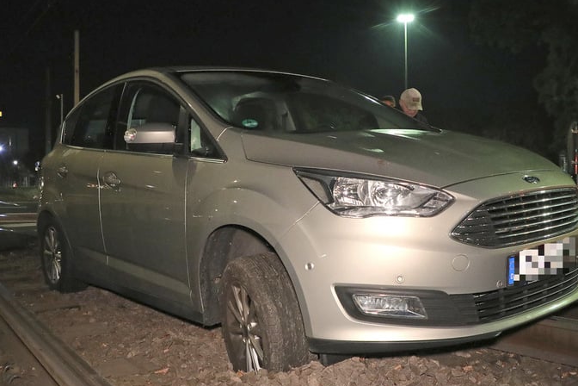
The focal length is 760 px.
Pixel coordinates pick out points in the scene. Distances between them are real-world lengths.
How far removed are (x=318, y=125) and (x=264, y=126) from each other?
0.51 m

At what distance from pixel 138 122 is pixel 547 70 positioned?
30.4 metres

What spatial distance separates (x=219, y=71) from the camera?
5.27 m

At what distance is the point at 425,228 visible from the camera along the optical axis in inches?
138

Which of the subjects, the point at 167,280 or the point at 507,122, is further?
the point at 507,122

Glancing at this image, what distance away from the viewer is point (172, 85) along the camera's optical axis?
4.88 m

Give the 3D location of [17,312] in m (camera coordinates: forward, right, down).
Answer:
(6.35, -2.27, 1.00)

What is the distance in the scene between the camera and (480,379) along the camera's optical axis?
4.24 meters

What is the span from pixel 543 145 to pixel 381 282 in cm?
4081

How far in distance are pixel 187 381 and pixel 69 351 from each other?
1120 millimetres

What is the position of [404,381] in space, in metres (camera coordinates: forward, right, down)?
(4.23, 0.65, 1.06)

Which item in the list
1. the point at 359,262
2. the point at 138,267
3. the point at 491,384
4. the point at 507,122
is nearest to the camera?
the point at 359,262

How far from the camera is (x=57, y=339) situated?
5408 mm

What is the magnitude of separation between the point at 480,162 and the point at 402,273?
0.83 m

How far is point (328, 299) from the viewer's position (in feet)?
11.8

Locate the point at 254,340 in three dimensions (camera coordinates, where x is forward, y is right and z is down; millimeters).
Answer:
(4054, -187, 793)

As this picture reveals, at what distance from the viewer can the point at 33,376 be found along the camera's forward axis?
4.64 m

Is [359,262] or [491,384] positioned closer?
[359,262]

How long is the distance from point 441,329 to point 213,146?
5.42 feet

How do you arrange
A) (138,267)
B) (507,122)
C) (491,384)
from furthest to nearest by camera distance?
(507,122) > (138,267) > (491,384)

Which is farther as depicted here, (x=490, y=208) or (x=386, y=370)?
(x=386, y=370)

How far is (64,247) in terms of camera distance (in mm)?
6471

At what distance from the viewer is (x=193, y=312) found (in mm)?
4538
